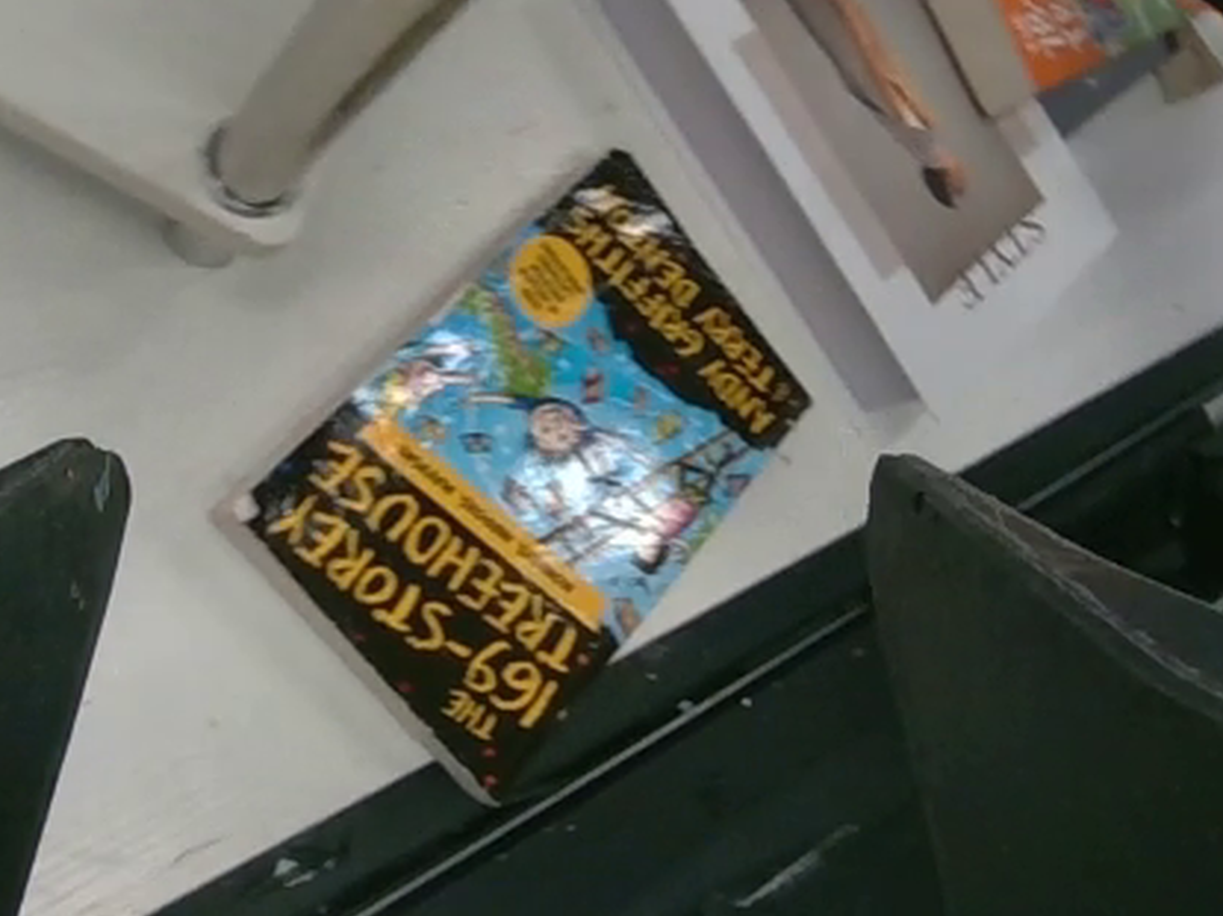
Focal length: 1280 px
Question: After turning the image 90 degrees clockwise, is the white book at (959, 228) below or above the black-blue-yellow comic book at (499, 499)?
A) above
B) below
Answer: B)

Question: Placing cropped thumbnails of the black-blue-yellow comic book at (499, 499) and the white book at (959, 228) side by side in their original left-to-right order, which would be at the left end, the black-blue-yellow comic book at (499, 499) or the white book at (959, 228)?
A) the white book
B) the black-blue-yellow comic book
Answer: B)

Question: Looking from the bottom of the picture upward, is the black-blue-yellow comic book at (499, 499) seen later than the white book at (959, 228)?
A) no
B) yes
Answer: A)

